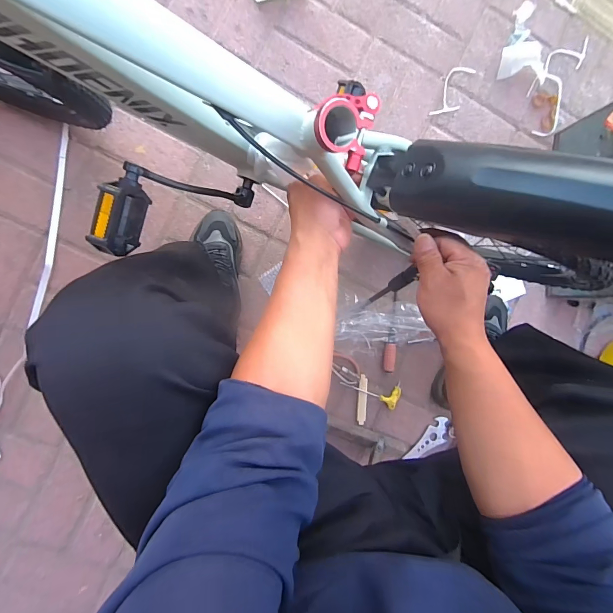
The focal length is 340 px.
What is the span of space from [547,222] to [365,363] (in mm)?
567

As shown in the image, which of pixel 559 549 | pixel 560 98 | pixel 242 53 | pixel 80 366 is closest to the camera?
pixel 80 366

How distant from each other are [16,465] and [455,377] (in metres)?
0.906

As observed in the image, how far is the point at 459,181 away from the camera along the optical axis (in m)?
0.274

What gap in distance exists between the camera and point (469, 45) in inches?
30.85

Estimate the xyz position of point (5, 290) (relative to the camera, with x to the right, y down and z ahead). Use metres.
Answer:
(-0.594, -0.032, 0.673)

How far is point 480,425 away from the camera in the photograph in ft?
1.136

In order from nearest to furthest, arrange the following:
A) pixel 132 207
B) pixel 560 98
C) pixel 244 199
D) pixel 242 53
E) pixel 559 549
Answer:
pixel 559 549 < pixel 132 207 < pixel 244 199 < pixel 242 53 < pixel 560 98

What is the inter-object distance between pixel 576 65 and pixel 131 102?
3.356ft

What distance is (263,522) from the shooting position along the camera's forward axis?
239 millimetres

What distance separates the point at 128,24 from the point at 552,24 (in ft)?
3.327

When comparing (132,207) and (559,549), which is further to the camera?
(132,207)

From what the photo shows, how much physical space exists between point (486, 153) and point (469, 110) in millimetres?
666

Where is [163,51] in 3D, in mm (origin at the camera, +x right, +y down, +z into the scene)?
(-101, -179, 240)

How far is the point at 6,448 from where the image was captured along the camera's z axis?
71.4 cm

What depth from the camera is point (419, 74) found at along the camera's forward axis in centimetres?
77.1

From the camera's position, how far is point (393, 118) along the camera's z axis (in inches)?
30.56

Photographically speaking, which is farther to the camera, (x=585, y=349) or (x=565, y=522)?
(x=585, y=349)

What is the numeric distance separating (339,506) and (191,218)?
601 mm

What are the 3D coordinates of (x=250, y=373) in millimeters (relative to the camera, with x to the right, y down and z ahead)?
(-50, 60, 306)

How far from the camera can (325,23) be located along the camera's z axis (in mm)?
735

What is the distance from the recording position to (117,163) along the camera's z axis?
2.296ft

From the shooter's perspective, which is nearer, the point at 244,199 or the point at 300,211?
the point at 300,211
